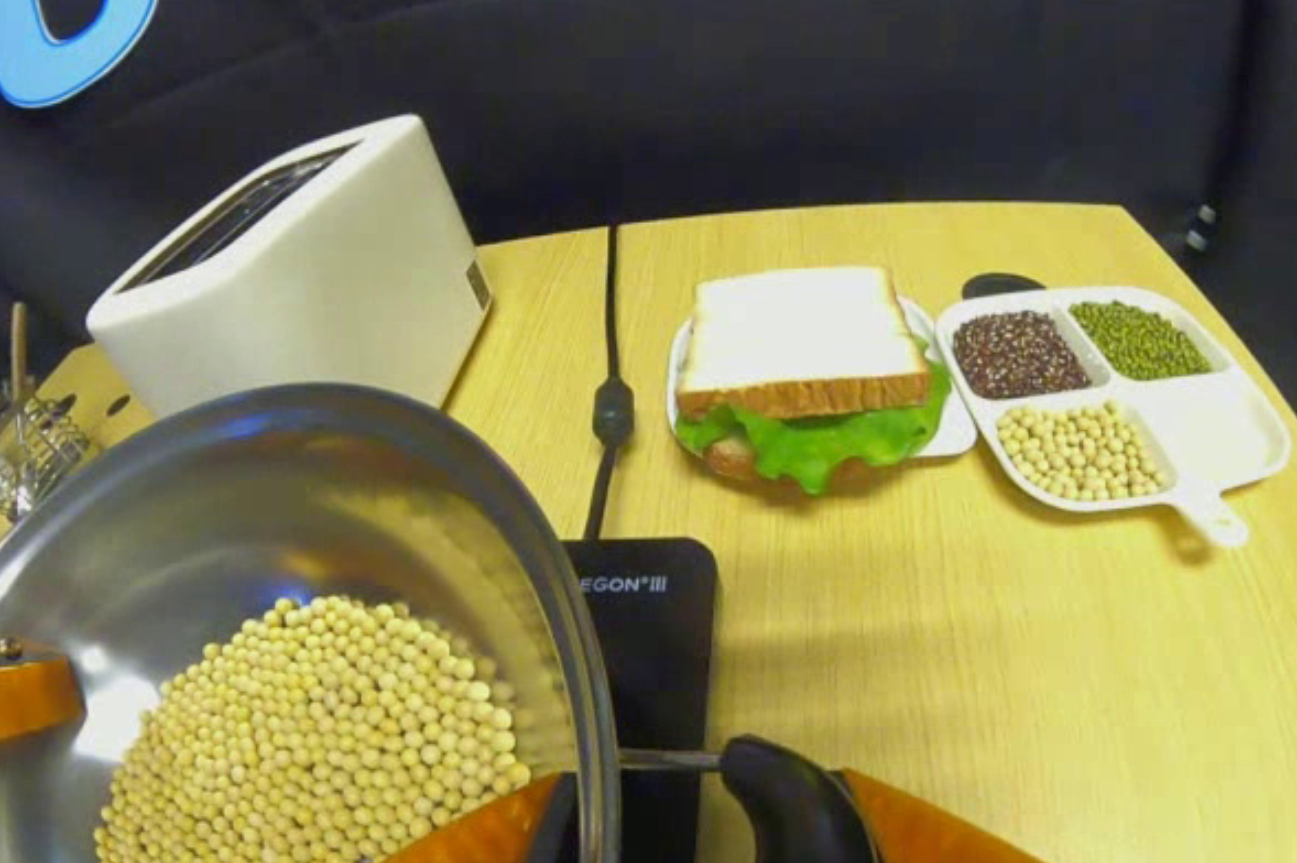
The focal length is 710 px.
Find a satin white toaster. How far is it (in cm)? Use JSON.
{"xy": [315, 282], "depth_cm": 25.8}
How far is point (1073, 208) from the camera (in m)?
0.43
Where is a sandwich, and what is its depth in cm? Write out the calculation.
Location: (807, 388)
Endpoints: (677, 380), (947, 380)
Apparent size = 947 - 677 = 270 px
Actual size ≈ 10.7 cm
Distance from the camera = focal length * actual size / apparent size = 710 * 10.7 / 270 = 28.1 cm
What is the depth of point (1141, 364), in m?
0.29
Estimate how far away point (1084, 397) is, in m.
0.28
